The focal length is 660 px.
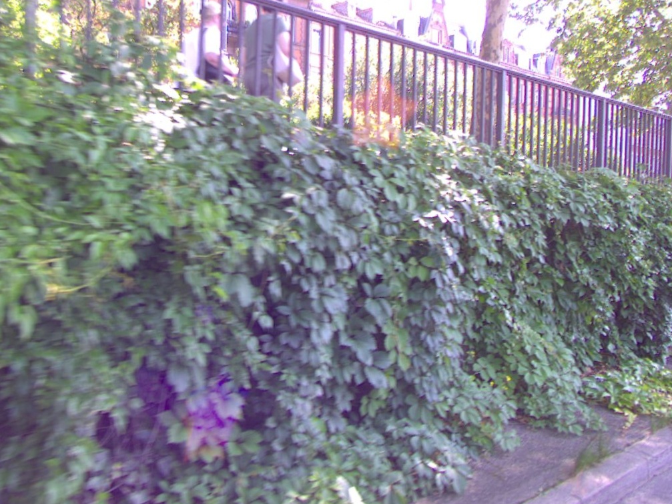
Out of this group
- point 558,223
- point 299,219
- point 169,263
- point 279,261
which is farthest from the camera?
point 558,223

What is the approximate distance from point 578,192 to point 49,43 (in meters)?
4.34

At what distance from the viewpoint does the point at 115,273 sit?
2.59 metres

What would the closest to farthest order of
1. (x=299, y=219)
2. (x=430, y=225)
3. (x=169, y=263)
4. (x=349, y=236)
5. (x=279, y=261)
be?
(x=169, y=263)
(x=279, y=261)
(x=299, y=219)
(x=349, y=236)
(x=430, y=225)

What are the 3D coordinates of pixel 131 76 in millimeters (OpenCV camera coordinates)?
(-921, -762, 2868)

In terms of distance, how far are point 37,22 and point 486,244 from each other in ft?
9.61

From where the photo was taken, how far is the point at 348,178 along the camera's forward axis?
3316 millimetres

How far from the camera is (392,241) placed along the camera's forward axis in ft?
12.3

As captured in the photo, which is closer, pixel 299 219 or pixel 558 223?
pixel 299 219

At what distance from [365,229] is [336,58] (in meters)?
1.29

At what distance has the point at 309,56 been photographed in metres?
3.99

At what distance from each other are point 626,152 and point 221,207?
6.00 meters

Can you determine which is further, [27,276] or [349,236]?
[349,236]

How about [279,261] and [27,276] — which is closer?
[27,276]

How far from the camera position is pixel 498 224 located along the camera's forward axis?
4.62m

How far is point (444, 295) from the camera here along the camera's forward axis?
4638 millimetres

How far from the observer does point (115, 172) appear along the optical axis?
2.49 meters

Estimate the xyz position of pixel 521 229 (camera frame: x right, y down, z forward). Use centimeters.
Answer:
(133, -16, 504)

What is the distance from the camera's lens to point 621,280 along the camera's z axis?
604 centimetres

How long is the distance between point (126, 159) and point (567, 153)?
16.7 feet

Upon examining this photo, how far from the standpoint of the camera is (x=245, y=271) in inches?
116

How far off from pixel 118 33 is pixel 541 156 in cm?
436

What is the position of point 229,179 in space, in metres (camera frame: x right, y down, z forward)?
(-0.50, -0.32, 3.07)
